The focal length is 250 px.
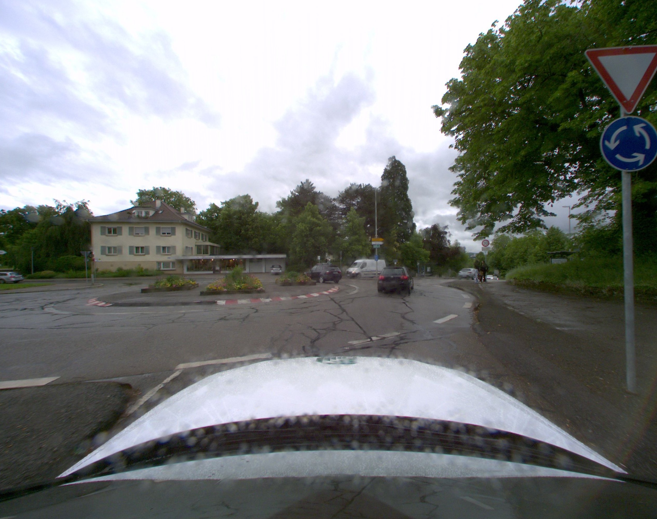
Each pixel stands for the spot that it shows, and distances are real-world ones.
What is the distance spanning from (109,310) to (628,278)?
18.6 metres

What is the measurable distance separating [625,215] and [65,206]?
66.8 metres

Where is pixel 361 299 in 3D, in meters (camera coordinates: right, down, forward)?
(1.50, 1.77, 11.42)

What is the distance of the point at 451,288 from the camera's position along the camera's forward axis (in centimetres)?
1537

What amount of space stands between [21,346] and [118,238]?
46830 millimetres

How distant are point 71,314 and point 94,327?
141 inches

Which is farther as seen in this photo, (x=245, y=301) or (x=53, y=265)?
(x=53, y=265)

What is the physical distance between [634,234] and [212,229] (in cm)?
6493

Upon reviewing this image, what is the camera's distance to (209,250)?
49707 mm

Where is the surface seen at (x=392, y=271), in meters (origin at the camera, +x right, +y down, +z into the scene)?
(3.74, 0.69, 14.60)

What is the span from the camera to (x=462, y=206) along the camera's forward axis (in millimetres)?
14246

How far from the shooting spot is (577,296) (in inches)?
370

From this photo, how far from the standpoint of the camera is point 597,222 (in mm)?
15422

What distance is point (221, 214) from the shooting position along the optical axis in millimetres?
56011

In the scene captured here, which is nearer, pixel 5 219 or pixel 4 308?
pixel 4 308

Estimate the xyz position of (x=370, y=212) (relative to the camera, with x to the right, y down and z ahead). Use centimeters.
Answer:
(871, -960, 5203)

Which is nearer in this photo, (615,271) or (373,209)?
(615,271)

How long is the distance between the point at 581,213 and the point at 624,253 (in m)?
5.87

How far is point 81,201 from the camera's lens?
4472cm

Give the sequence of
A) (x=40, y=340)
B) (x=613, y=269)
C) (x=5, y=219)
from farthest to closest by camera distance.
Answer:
(x=5, y=219) > (x=613, y=269) > (x=40, y=340)

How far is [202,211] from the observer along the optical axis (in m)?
60.3

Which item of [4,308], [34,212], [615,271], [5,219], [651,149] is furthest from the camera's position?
[34,212]

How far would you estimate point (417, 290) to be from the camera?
14921mm
